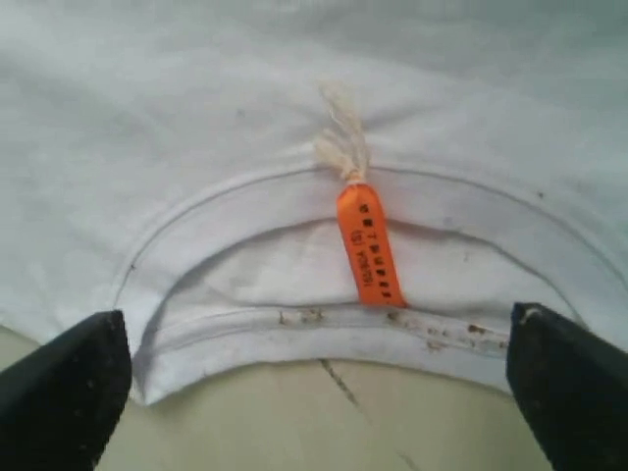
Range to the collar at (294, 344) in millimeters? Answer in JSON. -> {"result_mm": 178}
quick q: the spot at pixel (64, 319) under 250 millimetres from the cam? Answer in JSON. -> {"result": true}
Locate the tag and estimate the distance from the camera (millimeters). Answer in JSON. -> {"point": [370, 245], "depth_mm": 144}
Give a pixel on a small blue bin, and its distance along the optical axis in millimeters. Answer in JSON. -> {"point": null, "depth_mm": null}
